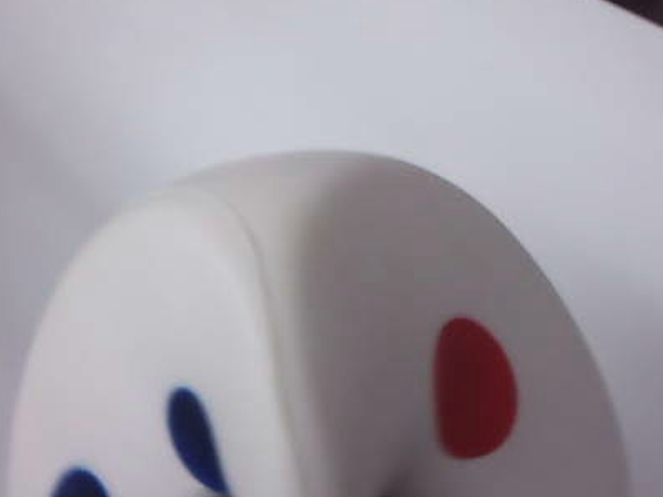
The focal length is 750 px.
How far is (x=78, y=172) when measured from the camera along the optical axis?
1.452 feet

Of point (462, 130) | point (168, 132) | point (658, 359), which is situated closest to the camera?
point (658, 359)

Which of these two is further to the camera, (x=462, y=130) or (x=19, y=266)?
(x=19, y=266)

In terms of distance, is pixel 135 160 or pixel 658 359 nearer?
pixel 658 359

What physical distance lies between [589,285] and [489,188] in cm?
6.0

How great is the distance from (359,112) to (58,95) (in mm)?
202

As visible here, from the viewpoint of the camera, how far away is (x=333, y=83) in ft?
1.24

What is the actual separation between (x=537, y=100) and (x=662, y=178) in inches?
2.50

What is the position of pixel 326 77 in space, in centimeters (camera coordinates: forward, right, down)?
(38.0, -0.3, -8.7)

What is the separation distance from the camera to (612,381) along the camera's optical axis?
0.967 feet

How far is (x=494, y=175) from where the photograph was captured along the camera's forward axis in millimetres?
331

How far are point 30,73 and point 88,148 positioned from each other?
7.6 cm

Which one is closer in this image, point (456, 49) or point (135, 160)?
point (456, 49)

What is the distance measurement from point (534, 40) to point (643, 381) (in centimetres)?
15.4

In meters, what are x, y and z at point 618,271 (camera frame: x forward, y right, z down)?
(0.300, 0.116, 0.009)

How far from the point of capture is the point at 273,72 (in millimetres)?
395

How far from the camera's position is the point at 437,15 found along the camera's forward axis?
0.36m

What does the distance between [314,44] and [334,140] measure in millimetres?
55

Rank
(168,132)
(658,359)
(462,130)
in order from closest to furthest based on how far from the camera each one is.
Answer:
(658,359) < (462,130) < (168,132)

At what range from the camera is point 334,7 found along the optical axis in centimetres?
38.5

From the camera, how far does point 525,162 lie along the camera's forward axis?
325 mm

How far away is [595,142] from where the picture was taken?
31.3 centimetres

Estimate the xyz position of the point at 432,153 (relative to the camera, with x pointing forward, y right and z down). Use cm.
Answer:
(34.6, 4.7, -4.4)
